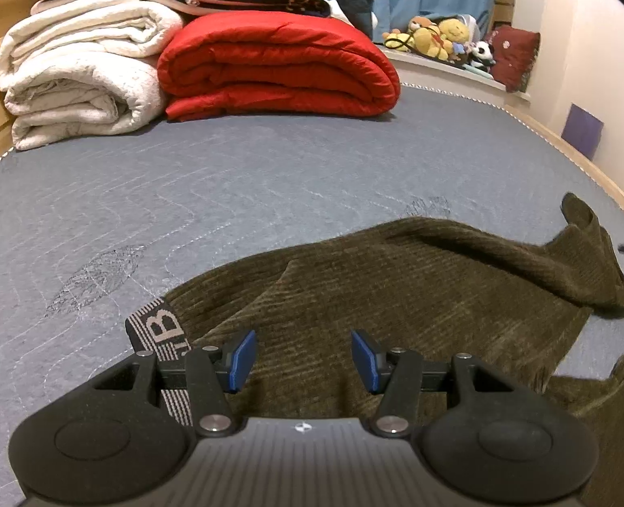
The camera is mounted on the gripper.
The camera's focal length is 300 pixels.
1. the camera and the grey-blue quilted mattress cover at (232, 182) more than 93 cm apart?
no
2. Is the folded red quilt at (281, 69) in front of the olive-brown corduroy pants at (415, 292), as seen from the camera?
no
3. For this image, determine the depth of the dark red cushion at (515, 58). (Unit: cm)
98.1 cm
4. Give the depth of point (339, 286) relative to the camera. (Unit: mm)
273 mm
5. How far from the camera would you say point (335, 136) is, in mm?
579 mm
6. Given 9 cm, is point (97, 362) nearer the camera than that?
no
